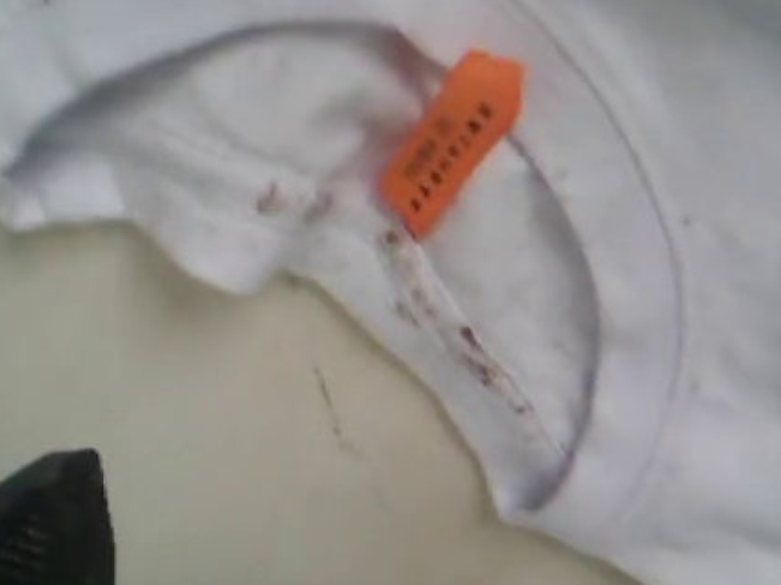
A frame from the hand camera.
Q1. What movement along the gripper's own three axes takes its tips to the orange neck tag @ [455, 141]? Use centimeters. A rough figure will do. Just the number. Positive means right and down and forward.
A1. (0, -3, 8)

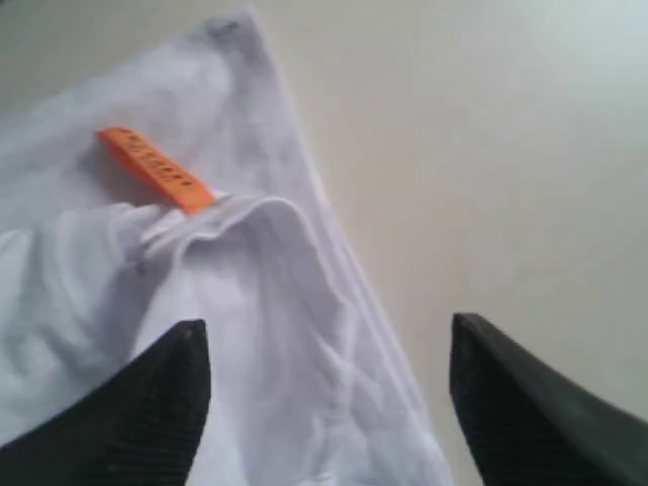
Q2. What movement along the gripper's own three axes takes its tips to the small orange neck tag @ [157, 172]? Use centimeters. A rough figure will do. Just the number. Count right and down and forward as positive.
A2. (-7, -2, 9)

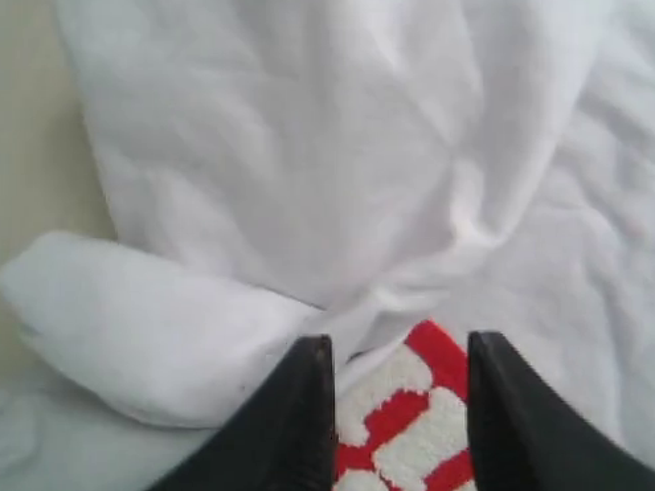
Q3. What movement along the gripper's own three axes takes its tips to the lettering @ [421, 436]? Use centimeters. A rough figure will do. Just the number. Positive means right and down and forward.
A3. (1, 7, 7)

